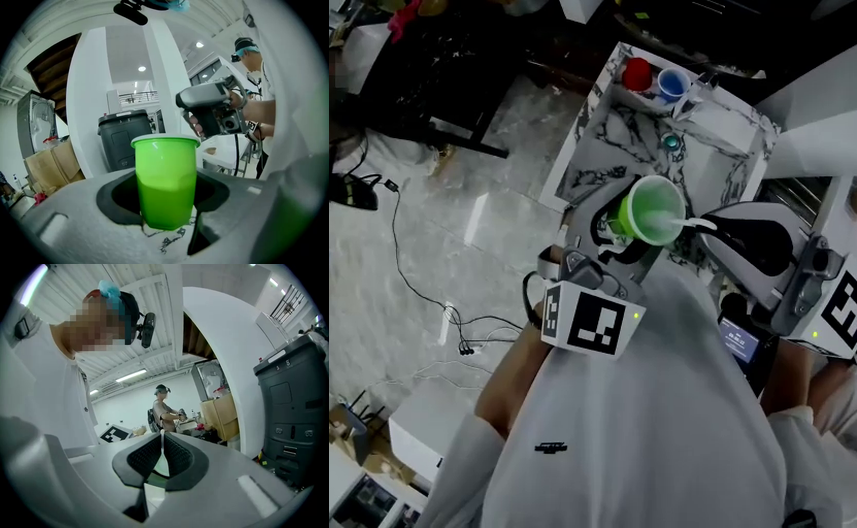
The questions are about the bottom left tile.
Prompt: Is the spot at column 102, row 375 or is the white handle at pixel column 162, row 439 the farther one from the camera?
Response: The spot at column 102, row 375

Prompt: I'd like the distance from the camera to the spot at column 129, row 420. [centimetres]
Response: 324.4 cm

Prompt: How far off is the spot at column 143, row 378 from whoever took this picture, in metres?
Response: 3.399 m

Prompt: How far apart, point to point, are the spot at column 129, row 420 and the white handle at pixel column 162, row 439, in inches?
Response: 144.5 in

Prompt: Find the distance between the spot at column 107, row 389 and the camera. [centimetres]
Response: 300.6 cm

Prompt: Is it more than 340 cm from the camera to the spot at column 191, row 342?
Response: No

